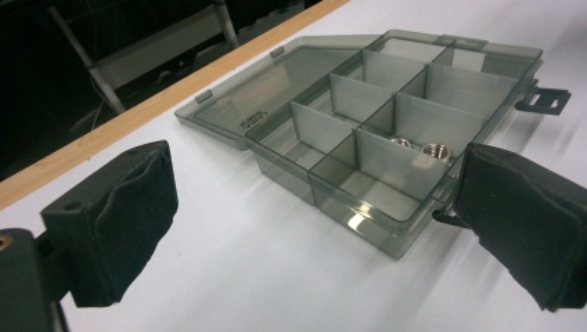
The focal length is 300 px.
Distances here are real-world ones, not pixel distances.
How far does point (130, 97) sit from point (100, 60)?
0.498m

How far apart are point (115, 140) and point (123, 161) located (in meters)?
0.336

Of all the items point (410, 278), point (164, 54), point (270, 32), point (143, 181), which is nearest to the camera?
point (143, 181)

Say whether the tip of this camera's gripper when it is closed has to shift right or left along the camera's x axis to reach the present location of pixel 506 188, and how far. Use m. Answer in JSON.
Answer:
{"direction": "right", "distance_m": 0.049}

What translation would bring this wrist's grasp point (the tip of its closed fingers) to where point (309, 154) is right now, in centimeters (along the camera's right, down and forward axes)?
(0.9, -0.5, 14.5)

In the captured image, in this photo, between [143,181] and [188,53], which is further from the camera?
[188,53]

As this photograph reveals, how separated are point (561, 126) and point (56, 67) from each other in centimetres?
179.2

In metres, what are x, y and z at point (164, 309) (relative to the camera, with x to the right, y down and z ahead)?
(-0.078, 0.087, 0.180)

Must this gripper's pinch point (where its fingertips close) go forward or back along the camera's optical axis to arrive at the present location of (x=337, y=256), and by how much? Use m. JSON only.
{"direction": "forward", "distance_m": 0.076}

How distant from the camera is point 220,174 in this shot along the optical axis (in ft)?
0.843

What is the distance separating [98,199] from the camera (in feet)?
0.205

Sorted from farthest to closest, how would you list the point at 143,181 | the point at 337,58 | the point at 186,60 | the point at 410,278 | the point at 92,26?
the point at 186,60
the point at 92,26
the point at 337,58
the point at 410,278
the point at 143,181

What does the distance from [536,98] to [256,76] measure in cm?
27.5

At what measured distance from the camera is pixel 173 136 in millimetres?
314

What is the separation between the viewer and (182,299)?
183 mm

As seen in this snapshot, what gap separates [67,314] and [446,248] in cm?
23.7

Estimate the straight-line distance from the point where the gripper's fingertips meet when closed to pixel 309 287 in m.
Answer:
0.100

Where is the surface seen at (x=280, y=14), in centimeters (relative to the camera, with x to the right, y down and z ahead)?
(-10.9, -126.2, 248.9)

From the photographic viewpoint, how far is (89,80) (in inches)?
57.91

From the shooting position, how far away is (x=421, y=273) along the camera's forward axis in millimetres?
167

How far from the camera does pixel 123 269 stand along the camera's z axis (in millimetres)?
67

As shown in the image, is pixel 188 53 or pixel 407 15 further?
pixel 188 53

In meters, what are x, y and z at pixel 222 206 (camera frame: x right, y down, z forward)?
(-0.055, 0.031, 0.231)

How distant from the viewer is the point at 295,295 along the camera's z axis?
0.562 feet

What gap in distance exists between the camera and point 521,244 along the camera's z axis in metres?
0.070

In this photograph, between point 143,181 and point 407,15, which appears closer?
point 143,181

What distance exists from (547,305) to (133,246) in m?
0.092
